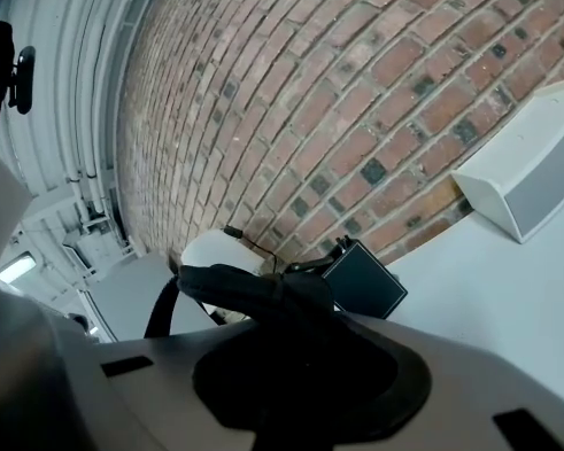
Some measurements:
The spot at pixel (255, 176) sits 0.45m from the camera.
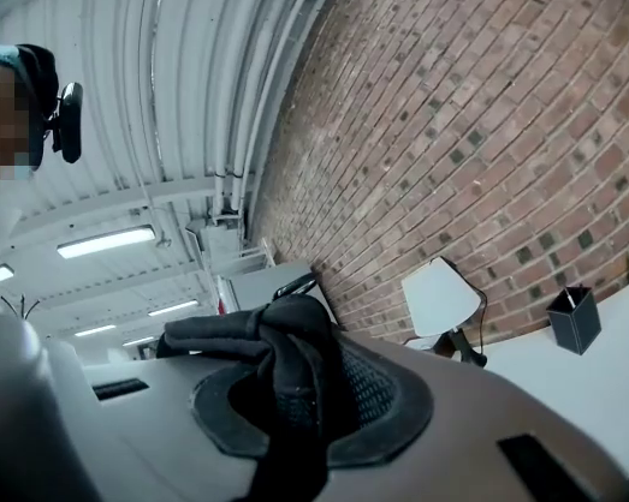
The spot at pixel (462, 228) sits 0.47m from the camera.
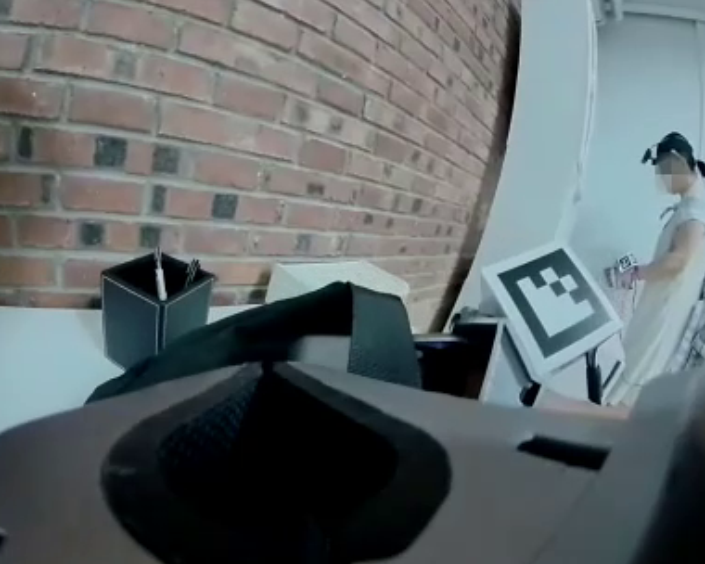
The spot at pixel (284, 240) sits 0.51m from the camera.
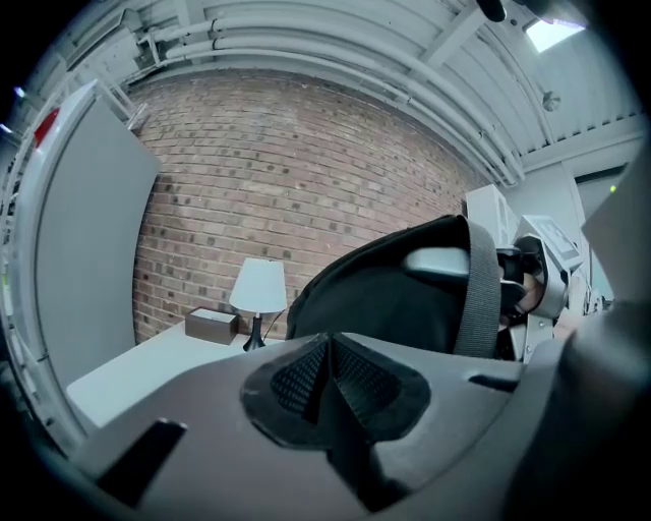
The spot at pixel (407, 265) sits 0.13m from the camera.
